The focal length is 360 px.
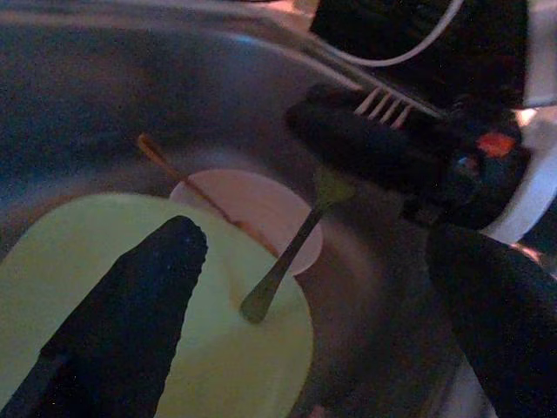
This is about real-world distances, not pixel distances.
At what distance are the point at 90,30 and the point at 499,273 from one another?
0.339m

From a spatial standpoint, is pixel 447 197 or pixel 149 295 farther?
pixel 447 197

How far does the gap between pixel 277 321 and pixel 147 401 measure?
193mm

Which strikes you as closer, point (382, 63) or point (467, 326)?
point (467, 326)

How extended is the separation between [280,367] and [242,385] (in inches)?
1.04

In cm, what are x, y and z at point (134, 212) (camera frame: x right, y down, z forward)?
(-12.1, 0.1, 29.0)

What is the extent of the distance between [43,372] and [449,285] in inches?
3.43

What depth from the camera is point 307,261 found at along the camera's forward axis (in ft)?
1.181

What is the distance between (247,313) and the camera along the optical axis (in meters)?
0.261

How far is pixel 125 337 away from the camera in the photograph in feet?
0.208

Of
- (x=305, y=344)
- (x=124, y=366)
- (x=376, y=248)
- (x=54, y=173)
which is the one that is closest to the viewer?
(x=124, y=366)

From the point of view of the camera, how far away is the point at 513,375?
6.7cm

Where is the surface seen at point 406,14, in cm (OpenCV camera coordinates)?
(14.8, -23.3, 40.9)

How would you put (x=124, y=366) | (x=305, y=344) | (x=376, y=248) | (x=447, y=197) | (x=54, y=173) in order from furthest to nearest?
1. (x=376, y=248)
2. (x=54, y=173)
3. (x=305, y=344)
4. (x=447, y=197)
5. (x=124, y=366)

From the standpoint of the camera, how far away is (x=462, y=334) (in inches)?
3.24

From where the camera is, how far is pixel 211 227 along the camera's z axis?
11.74 inches

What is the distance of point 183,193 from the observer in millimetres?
371

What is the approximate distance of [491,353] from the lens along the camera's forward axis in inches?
2.87

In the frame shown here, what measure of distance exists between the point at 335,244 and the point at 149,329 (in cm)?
36.5

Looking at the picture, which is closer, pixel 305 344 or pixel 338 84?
pixel 305 344

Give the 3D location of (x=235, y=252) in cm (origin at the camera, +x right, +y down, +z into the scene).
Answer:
(-3.7, 3.4, 28.9)

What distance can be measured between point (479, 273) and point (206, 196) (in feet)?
1.097

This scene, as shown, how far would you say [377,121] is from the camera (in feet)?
0.442
